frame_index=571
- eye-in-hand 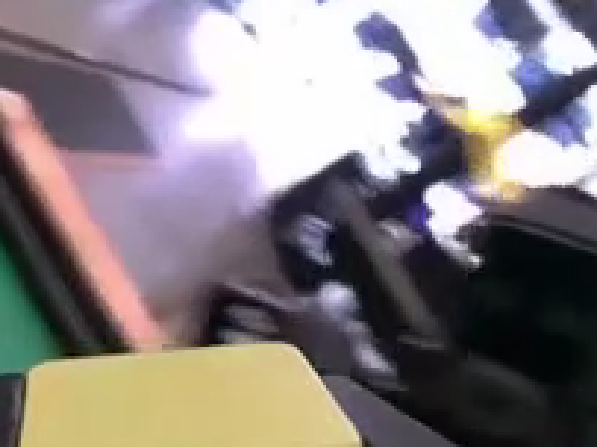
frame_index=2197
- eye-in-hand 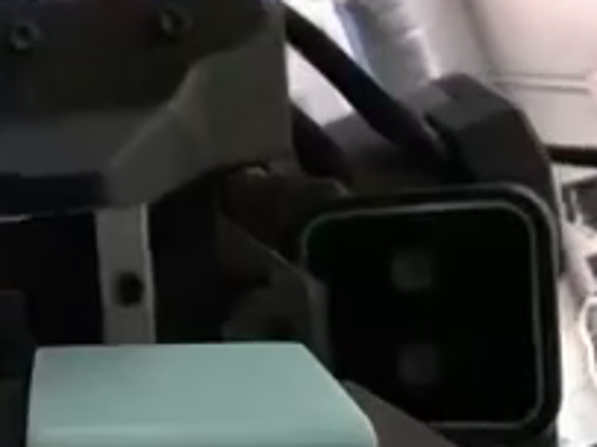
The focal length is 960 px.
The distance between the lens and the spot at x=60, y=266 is 17 centimeters.
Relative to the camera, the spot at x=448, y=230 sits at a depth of 19 centimeters.
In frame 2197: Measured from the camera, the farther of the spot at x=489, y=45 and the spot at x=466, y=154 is the spot at x=489, y=45.
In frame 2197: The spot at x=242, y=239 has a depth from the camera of 19 centimeters.
